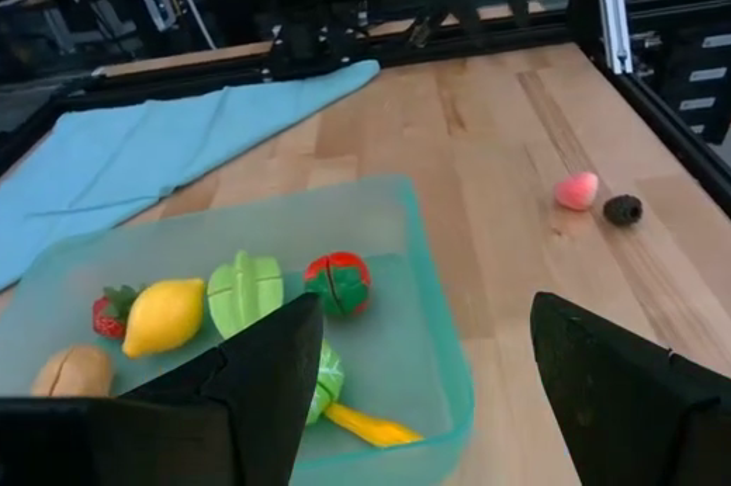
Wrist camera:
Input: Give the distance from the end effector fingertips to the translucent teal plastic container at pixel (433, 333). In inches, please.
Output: around 7.3 inches
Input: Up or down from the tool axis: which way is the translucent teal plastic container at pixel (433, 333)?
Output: down
